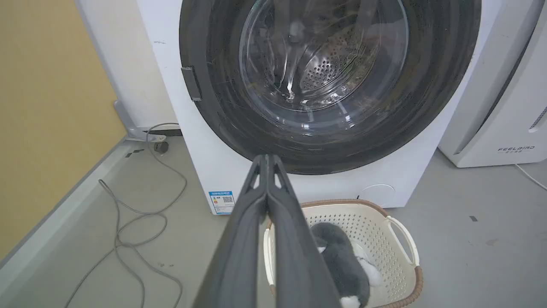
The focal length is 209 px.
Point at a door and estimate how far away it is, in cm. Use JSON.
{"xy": [213, 85], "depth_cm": 38.5}
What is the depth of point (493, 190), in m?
0.686
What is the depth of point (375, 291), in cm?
47.4
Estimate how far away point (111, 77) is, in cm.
93.0
